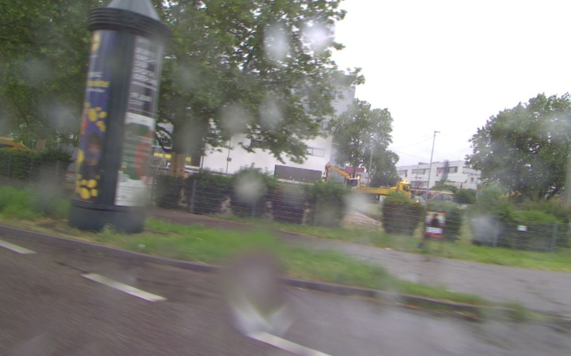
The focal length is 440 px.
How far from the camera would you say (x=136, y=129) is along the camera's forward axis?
9205 millimetres

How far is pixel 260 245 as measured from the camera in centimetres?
884

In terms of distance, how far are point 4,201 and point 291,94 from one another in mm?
12693

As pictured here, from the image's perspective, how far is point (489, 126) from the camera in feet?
237

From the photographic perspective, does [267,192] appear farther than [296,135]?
No

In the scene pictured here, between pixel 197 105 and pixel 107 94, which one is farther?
pixel 197 105

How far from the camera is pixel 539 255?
52.9 feet

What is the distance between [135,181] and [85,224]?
50.2 inches

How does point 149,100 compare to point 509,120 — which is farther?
point 509,120

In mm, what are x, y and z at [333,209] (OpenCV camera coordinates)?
(1969, 1226, 17754)

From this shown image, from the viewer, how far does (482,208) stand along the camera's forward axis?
18.8m

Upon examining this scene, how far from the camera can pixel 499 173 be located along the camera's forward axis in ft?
236

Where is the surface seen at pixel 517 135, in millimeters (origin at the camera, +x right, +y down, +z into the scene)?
(36877, -6491, 68664)

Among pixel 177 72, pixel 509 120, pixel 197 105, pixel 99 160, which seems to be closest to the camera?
pixel 99 160

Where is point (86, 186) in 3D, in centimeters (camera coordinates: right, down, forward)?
(-403, 17, 904)

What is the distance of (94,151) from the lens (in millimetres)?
9007

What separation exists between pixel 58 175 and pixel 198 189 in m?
10.5

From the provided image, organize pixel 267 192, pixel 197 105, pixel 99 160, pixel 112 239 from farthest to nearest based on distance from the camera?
1. pixel 267 192
2. pixel 197 105
3. pixel 99 160
4. pixel 112 239

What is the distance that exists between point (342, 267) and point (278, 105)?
43.8 feet

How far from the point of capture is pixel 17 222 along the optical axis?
8.92 m

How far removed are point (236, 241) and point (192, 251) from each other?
53.3 inches

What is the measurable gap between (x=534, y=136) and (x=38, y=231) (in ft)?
247

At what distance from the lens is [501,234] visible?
59.5 ft
